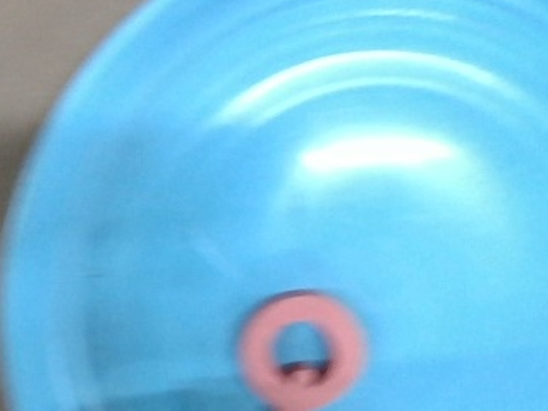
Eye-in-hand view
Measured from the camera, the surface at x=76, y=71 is 17.3 cm away.
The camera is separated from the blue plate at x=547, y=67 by 18.1 cm.
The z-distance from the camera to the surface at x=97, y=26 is 17.3 cm.
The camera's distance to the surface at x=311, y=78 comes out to 17.6 cm.
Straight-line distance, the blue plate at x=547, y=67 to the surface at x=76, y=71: 12.3 cm.
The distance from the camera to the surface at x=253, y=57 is 17.1 cm.
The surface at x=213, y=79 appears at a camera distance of 16.9 cm.
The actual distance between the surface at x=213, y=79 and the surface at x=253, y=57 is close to 1.2 cm.
